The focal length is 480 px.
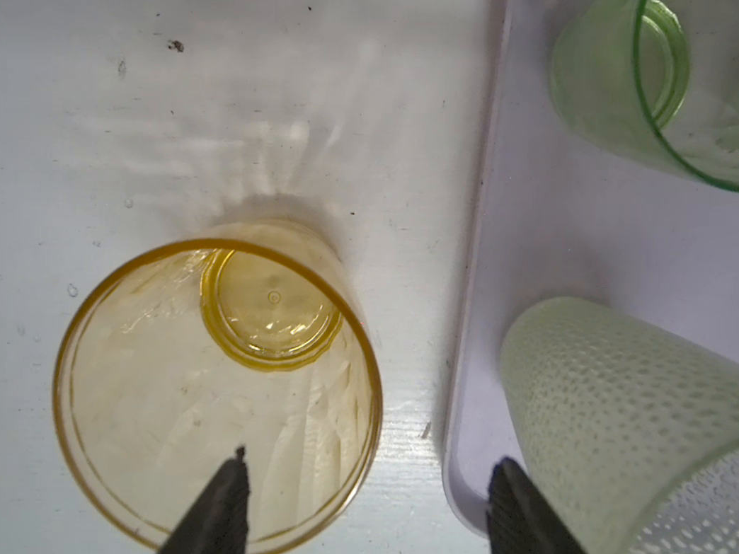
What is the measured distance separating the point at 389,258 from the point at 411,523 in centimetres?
12.3

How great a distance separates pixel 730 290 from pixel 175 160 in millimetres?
247

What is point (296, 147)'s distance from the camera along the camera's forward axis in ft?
0.643

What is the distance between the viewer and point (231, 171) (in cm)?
19.8

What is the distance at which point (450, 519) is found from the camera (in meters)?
0.247

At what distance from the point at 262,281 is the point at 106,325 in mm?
83

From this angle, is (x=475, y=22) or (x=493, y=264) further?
(x=493, y=264)

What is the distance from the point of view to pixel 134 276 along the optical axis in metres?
0.121

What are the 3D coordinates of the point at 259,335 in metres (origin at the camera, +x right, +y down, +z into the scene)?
(-0.049, 0.023, 0.215)

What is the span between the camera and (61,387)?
4.89 inches

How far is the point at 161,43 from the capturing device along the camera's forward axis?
0.601 feet

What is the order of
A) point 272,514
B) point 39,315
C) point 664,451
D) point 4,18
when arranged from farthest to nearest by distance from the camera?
1. point 39,315
2. point 4,18
3. point 272,514
4. point 664,451

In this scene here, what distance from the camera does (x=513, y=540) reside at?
87mm

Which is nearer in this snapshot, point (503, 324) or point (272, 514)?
point (272, 514)

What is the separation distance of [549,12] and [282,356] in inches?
6.89

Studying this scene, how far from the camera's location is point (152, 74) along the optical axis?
18.6 centimetres

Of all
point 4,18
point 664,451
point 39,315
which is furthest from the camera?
point 39,315

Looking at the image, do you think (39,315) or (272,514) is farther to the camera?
(39,315)

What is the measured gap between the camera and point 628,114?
12.5 centimetres

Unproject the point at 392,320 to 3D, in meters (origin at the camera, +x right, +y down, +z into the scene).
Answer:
(0.010, 0.016, 0.217)

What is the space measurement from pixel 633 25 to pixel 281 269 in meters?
0.151

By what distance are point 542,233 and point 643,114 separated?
8.9cm

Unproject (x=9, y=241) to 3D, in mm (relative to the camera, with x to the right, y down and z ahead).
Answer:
(-154, -15, 203)
